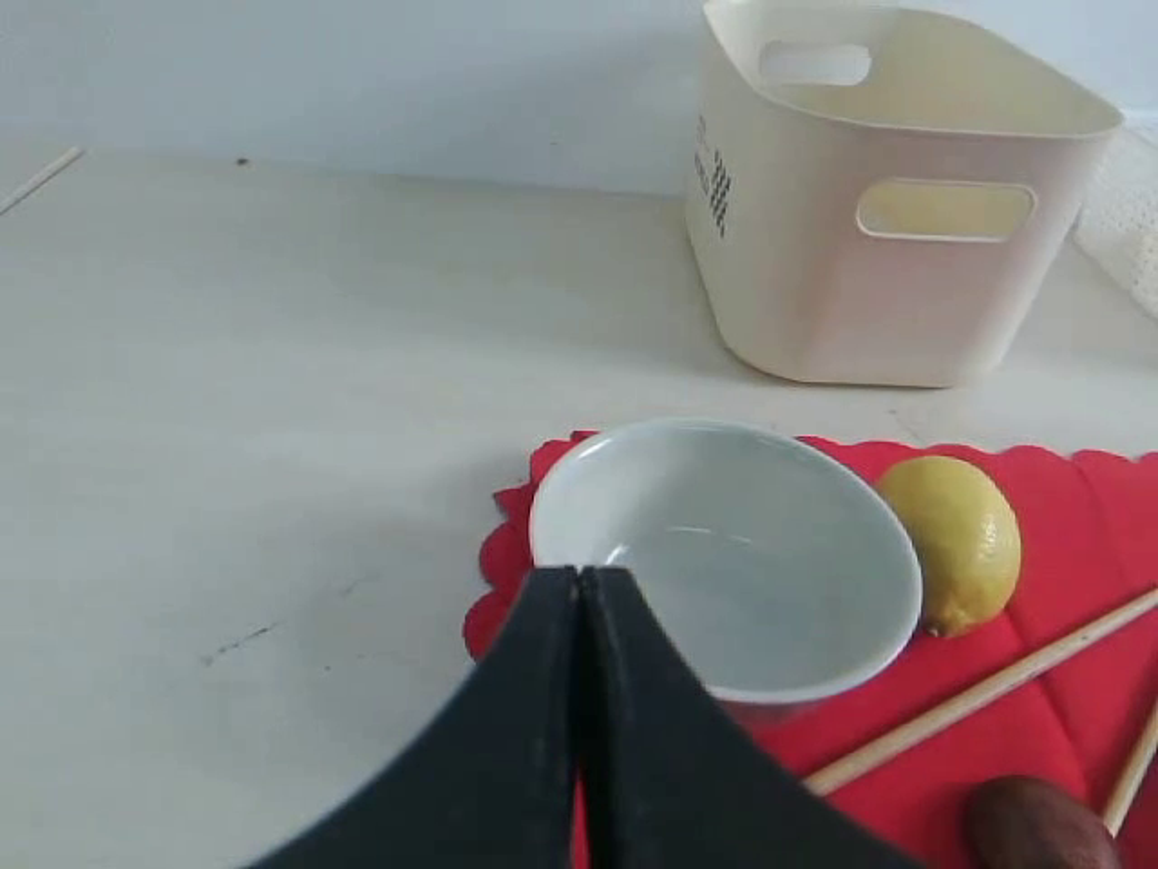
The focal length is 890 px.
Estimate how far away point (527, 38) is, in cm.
58.9
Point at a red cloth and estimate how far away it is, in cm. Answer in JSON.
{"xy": [1068, 728], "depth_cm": 29.2}
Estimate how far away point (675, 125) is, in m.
0.621
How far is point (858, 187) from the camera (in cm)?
37.5
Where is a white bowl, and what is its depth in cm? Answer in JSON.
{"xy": [773, 565], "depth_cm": 33.7}
